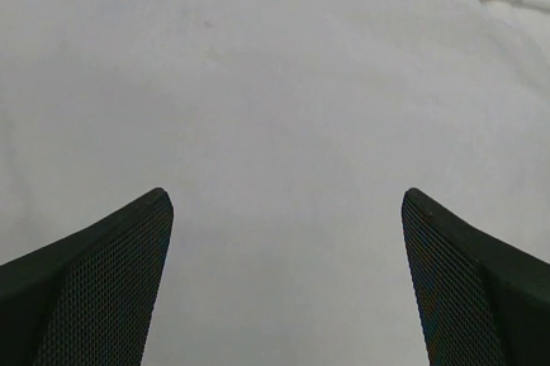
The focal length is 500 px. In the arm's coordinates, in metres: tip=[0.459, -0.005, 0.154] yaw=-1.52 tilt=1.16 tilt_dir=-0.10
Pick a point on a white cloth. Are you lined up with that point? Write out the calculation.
White cloth: at (128, 20)
Spot straight below the gripper: (214, 231)
Offset right in the image: about -0.054 m
Offset up in the image: about 0.114 m
Image right, in the arm's axes = (cos(yaw), sin(yaw)) = (cos(-1.52), sin(-1.52)) = (0.051, -0.999)
Image up, in the arm's axes = (-sin(yaw), cos(yaw)) = (0.999, 0.051)
Move = offset right * image right + offset up * image up = -0.054 * (0.051, -0.999) + 0.114 * (0.999, 0.051) = (0.111, 0.060) m
Target = tip + move = (0.459, -0.005) + (0.111, 0.060) = (0.570, 0.055) m
Length of the move = sqrt(0.111^2 + 0.060^2) = 0.126 m
Lined up (within 0.02 m)? 0.126 >= 0.02, so no
